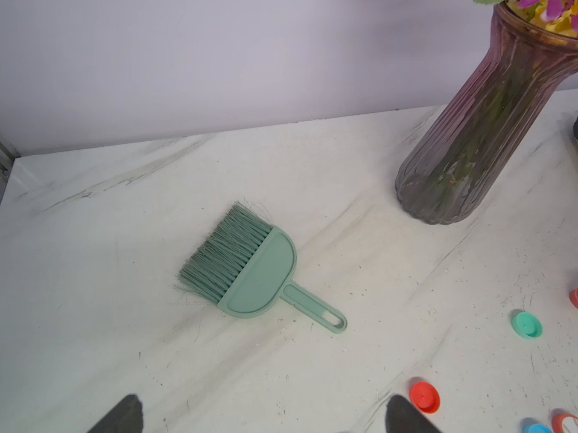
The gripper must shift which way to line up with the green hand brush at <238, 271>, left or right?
Left.
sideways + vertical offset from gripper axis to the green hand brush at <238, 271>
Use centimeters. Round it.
3 cm to the left, then 9 cm down.
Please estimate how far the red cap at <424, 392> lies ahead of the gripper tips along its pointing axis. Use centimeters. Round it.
13 cm.
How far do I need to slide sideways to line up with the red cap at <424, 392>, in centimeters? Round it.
16 cm to the right.
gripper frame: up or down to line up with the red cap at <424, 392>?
Down.
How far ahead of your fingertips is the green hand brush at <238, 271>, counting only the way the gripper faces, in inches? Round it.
9 in.
